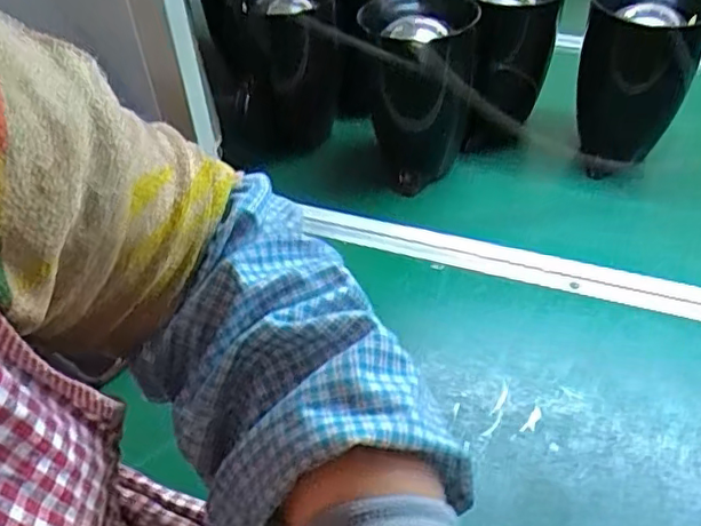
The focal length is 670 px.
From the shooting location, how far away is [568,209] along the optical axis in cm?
84.3

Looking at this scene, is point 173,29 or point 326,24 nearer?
point 173,29

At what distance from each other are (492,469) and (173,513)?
0.25m

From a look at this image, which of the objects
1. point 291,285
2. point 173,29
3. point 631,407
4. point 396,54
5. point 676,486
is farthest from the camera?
point 396,54

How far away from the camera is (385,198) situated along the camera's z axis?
0.91 meters

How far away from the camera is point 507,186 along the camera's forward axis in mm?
865

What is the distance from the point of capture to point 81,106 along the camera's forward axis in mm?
277

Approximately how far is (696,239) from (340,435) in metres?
0.73

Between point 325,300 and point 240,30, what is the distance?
0.59 metres

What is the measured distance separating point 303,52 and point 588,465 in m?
0.54

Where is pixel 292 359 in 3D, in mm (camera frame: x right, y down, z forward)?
(-25, 42, 287)

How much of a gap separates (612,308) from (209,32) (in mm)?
606

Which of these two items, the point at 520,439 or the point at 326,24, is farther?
the point at 326,24

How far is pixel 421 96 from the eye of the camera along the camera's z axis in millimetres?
770

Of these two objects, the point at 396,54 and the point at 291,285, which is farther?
the point at 396,54

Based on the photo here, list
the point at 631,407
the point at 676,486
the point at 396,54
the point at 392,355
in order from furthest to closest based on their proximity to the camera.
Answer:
the point at 396,54
the point at 631,407
the point at 676,486
the point at 392,355

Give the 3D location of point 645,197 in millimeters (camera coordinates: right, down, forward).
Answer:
(357, -79, 802)

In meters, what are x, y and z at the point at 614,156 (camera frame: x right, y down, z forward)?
(0.384, -0.155, 0.969)

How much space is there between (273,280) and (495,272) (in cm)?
42.6

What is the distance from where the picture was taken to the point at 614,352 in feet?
2.00

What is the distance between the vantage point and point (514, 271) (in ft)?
2.26

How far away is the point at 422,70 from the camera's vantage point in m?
0.73

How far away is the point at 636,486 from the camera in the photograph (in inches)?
19.99
